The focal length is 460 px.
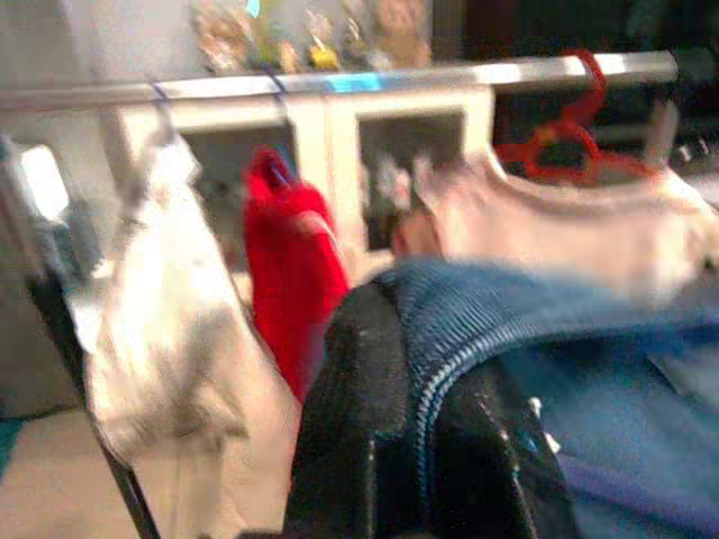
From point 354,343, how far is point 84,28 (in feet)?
3.892

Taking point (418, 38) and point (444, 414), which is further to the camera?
point (418, 38)

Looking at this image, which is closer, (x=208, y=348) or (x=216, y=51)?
(x=208, y=348)

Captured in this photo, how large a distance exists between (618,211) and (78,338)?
597 millimetres

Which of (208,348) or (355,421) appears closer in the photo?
(355,421)

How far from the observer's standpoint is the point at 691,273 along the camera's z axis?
1.639 ft

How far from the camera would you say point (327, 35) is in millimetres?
1036

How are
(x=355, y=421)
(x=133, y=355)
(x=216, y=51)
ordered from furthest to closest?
1. (x=216, y=51)
2. (x=133, y=355)
3. (x=355, y=421)

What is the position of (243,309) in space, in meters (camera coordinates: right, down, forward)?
(-0.103, 0.035, 0.394)

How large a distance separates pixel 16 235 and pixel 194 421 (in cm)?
23.5

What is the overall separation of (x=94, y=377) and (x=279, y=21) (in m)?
0.891

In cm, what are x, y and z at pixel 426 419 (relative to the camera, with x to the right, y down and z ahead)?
(0.8, 2.0, 6.1)

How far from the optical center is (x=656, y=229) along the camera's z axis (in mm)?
491

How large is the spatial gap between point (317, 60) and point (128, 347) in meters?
0.876

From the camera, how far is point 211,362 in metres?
0.397

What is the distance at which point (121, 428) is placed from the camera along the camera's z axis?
1.297ft

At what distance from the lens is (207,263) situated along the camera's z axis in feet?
1.292

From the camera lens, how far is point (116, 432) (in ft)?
1.296

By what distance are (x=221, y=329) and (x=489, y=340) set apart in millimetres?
352

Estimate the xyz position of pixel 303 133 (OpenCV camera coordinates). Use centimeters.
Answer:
(-11.3, -25.7, 86.5)

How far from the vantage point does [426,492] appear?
0.203 ft

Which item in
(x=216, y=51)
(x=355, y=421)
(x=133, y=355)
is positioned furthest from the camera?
(x=216, y=51)

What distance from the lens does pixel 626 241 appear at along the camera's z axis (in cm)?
50.3
